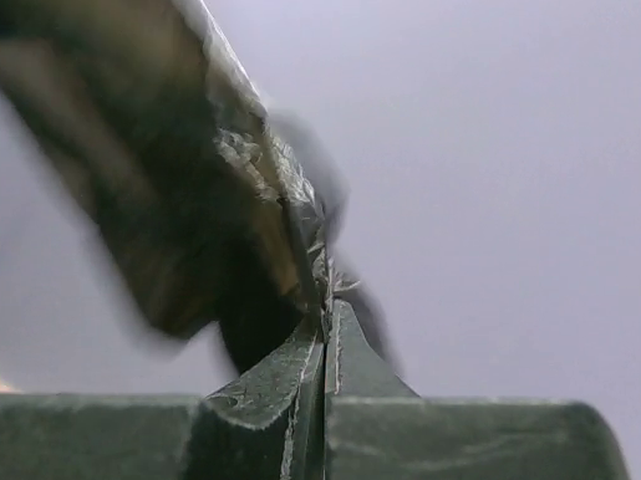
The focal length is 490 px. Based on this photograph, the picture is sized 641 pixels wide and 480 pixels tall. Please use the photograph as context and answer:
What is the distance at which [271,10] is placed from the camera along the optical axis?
0.72m

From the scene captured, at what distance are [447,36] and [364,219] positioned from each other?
0.26 metres

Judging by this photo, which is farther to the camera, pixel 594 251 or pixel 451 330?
pixel 451 330

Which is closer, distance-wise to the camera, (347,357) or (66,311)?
(347,357)

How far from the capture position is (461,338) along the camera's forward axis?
602 mm

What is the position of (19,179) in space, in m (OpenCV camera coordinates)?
(-0.517, -0.104, 0.868)

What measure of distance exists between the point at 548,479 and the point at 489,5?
678 mm

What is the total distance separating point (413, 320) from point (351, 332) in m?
0.53

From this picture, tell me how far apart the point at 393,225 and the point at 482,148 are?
148 millimetres

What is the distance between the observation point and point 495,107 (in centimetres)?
59.6

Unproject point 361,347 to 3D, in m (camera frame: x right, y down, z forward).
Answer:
(0.009, 0.023, 0.104)

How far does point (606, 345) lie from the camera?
1.730 feet

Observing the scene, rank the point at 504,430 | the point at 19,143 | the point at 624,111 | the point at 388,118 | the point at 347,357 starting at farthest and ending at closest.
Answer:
1. the point at 19,143
2. the point at 388,118
3. the point at 624,111
4. the point at 347,357
5. the point at 504,430

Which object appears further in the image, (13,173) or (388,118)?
(13,173)

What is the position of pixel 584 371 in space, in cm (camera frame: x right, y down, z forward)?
(30.3, 15.1, 53.8)

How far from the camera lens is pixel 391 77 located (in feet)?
2.14

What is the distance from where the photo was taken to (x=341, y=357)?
0.10m

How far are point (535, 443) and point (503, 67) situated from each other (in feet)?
2.10

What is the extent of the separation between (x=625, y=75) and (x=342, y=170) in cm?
35.7

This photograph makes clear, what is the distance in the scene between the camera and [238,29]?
0.74 m

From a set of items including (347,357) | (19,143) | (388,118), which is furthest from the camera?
(19,143)

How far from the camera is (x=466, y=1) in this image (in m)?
0.61

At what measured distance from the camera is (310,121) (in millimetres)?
694
